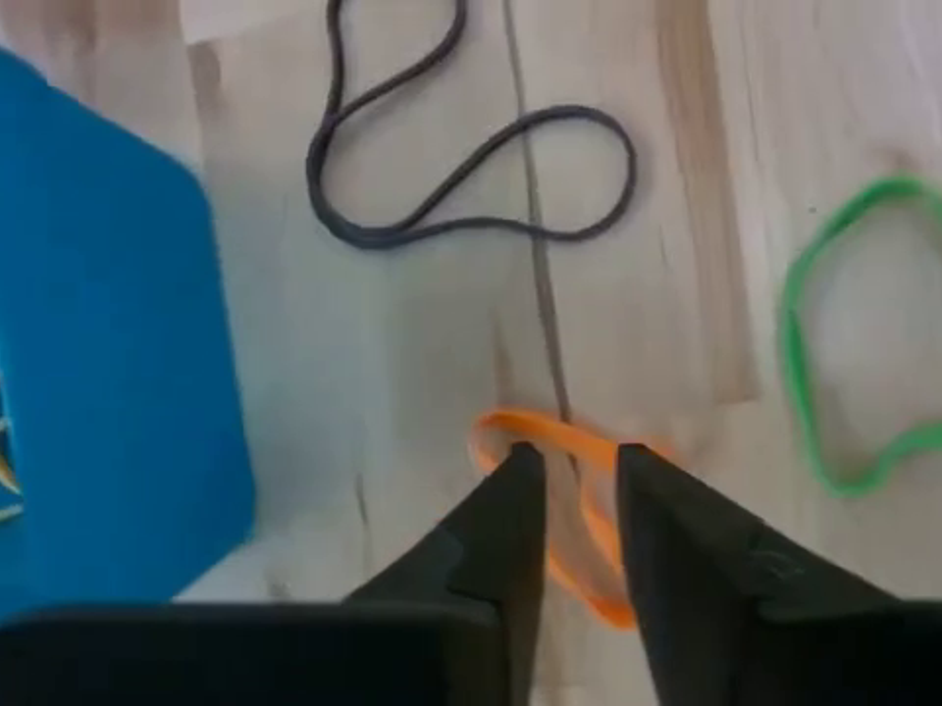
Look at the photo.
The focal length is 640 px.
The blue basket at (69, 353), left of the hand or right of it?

Left

